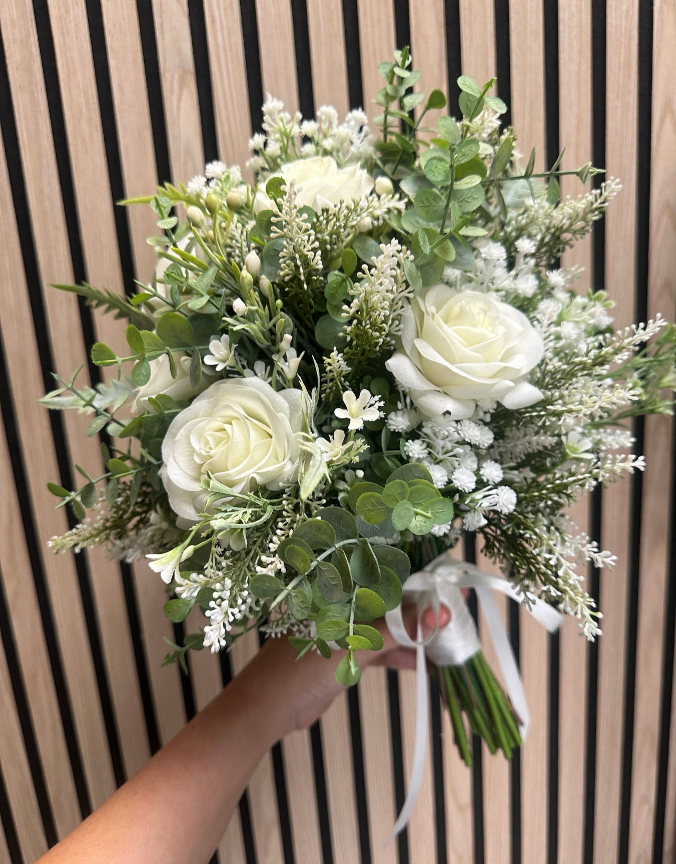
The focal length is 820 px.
**Question:** Distance from the bouquet stem bundle near x=478, y=708 to the white satin ribbon near x=458, y=645? Report lengths in cm.
**Answer:** It comes to 4.4cm.

**Question:** From this photo, how wide is the bouquet stem bundle? Report lengths in cm.
**Answer:** That'd be about 3.8cm.

**Question:** Give me the depth of the bouquet stem bundle. Report lengths in cm.
**Answer:** The camera is 50.8cm from the bouquet stem bundle.

